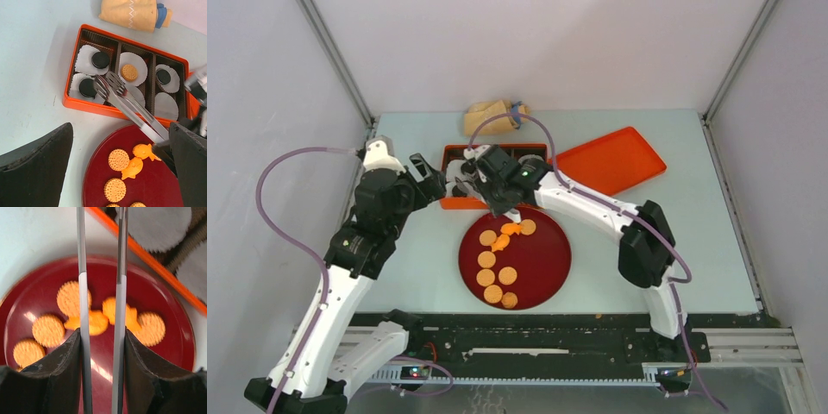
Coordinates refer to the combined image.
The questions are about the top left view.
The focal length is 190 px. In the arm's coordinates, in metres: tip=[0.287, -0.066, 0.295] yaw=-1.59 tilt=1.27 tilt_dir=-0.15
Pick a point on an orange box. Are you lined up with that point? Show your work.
Orange box: at (68, 88)
Where the gripper would land if lowered vertically: (72, 156)
Offset right in the image ≈ -0.027 m
Offset up in the image ≈ 0.135 m
Image right, in the arm's axes = (cos(yaw), sin(yaw)) = (cos(-1.59), sin(-1.59)) = (-0.019, -1.000)
Image up, in the arm's axes = (-sin(yaw), cos(yaw)) = (1.000, -0.019)
Move = offset right × image right + offset up × image up = -0.027 × (-0.019, -1.000) + 0.135 × (1.000, -0.019) = (0.136, 0.024) m
Goal = tip + move = (0.287, -0.066) + (0.136, 0.024) = (0.423, -0.042) m
Distance to move = √(0.136² + 0.024²) = 0.138 m
Lined up (within 0.02 m)? 0.138 ≥ 0.02, so no
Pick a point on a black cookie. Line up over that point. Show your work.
Black cookie: at (87, 87)
Where the gripper would land if lowered vertically: (72, 156)
Offset right in the image ≈ 0.020 m
Offset up in the image ≈ 0.158 m
Image right, in the arm's axes = (cos(yaw), sin(yaw)) = (cos(-1.59), sin(-1.59)) = (-0.019, -1.000)
Image up, in the arm's axes = (-sin(yaw), cos(yaw)) = (1.000, -0.019)
Move = offset right × image right + offset up × image up = 0.020 × (-0.019, -1.000) + 0.158 × (1.000, -0.019) = (0.158, -0.023) m
Goal = tip + move = (0.287, -0.066) + (0.158, -0.023) = (0.445, -0.089) m
Distance to move = √(0.158² + (-0.023)²) = 0.160 m
Lined up before moving (within 0.02 m)? 0.160 ≥ 0.02, so no
